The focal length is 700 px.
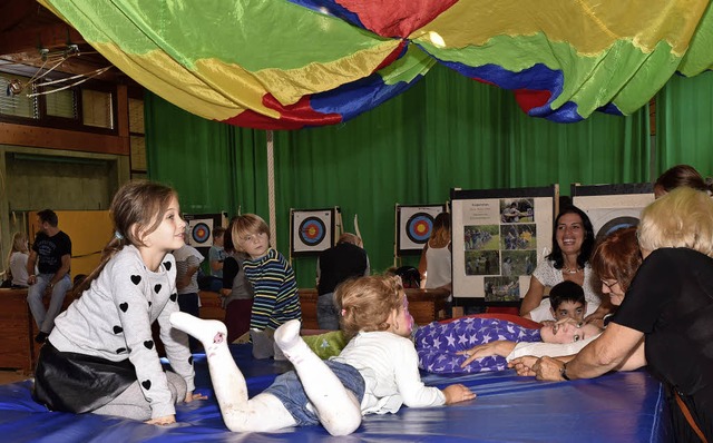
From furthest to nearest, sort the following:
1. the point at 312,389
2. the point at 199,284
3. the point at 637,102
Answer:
the point at 199,284 → the point at 637,102 → the point at 312,389

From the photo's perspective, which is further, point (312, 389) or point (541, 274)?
point (541, 274)

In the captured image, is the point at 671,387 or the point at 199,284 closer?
the point at 671,387

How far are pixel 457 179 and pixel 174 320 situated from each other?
684 cm

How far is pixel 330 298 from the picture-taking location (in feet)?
16.9

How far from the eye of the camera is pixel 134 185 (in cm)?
240

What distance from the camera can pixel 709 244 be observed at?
74.0 inches

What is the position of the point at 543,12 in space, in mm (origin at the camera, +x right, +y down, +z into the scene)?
(723, -810, 2719)

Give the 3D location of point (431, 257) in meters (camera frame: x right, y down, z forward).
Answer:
(0.67, 0.32, 6.28)

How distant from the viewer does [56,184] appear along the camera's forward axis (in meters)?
9.59

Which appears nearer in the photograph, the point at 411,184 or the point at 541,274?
the point at 541,274

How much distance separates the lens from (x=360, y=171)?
9.29m

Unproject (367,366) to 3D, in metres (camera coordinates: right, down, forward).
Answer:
(0.03, 0.45, 2.17)

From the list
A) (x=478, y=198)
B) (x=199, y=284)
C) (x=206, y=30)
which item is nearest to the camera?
(x=206, y=30)

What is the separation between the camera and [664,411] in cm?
216

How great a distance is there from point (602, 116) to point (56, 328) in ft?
22.0

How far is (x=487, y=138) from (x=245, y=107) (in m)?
5.73

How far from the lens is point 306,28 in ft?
9.38

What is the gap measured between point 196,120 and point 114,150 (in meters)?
1.26

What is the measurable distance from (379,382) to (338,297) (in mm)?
384

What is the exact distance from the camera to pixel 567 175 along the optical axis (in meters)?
8.00

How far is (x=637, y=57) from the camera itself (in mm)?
2838

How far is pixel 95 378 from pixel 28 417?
0.74 ft
